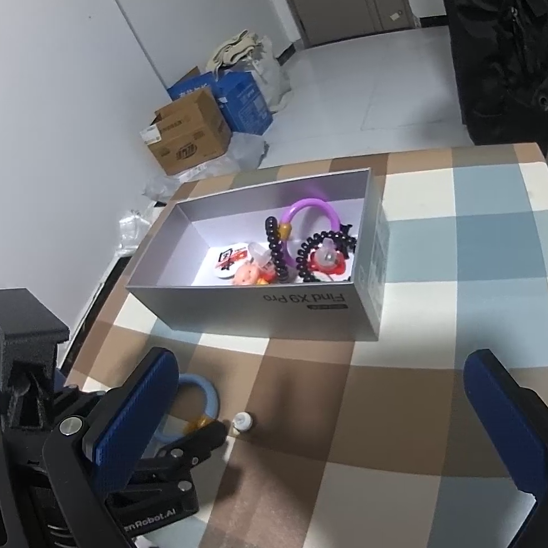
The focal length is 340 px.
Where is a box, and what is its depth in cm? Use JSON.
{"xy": [234, 310], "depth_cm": 21.3}
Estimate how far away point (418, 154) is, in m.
0.321
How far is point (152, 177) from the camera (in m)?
1.185
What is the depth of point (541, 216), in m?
0.222
